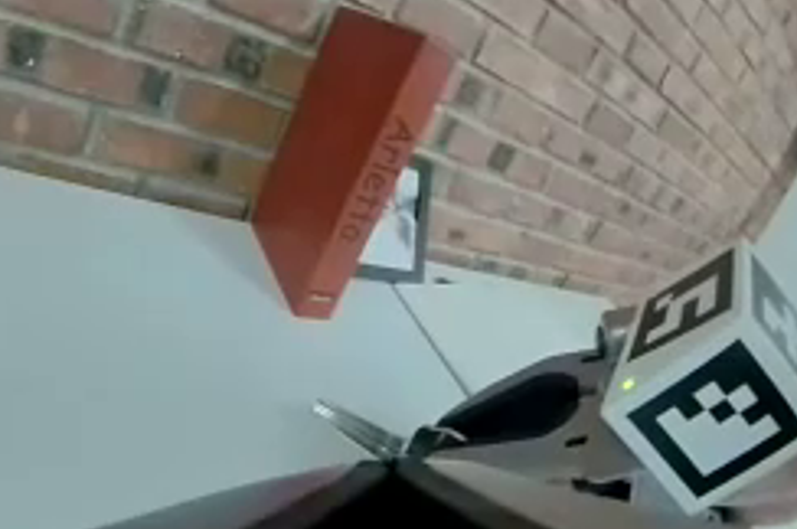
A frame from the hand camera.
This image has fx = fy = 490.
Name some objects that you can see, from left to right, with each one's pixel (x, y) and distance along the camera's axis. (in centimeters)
- red book: [374, 86], 38.2 cm
- small picture frame: [393, 249], 56.6 cm

